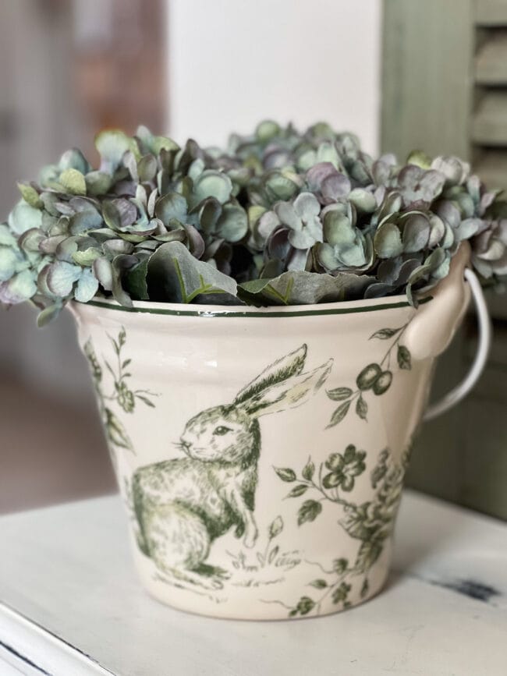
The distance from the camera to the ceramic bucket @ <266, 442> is 64.8 centimetres.
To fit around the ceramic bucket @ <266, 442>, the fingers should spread 19.2 centimetres.
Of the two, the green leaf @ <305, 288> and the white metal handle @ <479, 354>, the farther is the white metal handle.
